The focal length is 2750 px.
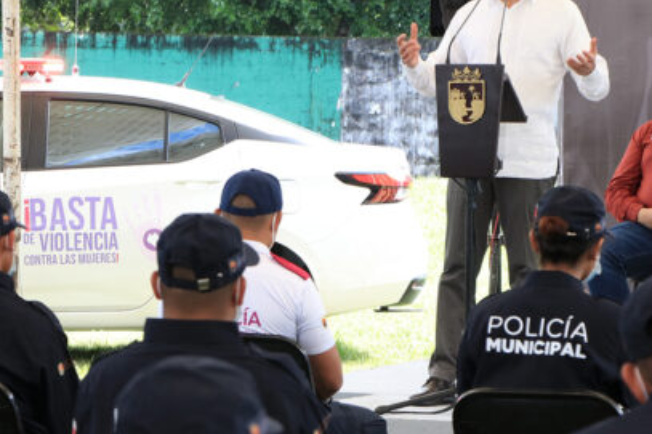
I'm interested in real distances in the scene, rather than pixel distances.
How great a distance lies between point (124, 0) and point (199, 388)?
4590 centimetres

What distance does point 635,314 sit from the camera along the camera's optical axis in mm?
4650

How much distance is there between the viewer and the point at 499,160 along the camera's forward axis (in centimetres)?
1067

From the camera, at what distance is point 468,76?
32.5 feet

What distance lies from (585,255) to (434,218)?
22.8 meters

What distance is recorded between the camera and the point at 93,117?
15.3m

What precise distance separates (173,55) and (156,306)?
28837 mm

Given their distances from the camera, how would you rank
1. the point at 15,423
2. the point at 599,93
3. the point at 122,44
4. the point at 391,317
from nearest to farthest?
the point at 15,423 < the point at 599,93 < the point at 391,317 < the point at 122,44

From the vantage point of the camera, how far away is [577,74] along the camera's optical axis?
10421 millimetres

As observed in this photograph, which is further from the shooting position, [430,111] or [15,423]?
[430,111]

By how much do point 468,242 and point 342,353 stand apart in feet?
19.3

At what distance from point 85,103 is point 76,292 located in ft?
3.64

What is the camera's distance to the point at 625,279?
1175 cm

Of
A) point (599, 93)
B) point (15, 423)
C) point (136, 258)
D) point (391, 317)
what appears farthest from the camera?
point (391, 317)

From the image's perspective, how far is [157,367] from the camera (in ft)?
10.4

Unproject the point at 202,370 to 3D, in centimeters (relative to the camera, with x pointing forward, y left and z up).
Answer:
(315, 14, -18)

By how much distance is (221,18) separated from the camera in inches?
1871

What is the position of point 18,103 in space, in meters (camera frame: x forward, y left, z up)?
(12.48, 1.40, 0.52)

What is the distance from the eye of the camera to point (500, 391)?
21.4 ft

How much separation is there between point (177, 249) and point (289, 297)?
221cm

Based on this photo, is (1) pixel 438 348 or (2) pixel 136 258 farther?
(2) pixel 136 258

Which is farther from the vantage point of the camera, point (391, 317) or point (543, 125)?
point (391, 317)

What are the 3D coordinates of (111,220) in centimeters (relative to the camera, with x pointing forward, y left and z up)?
(1486, 116, -2)
